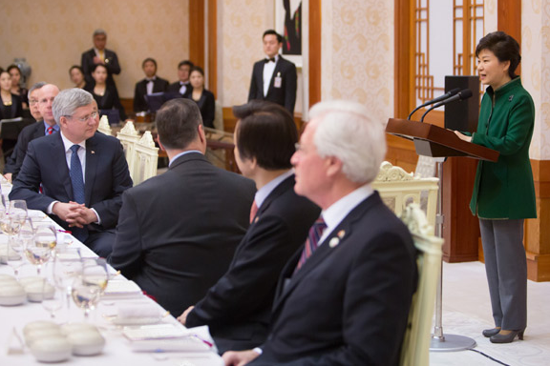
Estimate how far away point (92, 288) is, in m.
4.021
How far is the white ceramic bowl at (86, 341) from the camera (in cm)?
367.0
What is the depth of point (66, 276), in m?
4.314
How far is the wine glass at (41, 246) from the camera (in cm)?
492.8
